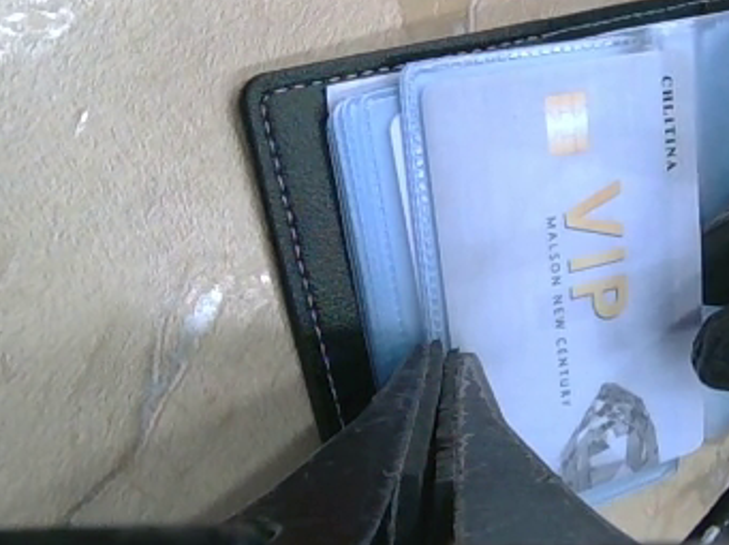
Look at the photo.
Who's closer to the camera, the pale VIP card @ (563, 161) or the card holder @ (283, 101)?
the card holder

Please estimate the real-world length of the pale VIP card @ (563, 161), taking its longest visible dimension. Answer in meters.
0.086 metres

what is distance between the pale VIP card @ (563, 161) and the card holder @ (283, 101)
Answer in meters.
0.051 metres

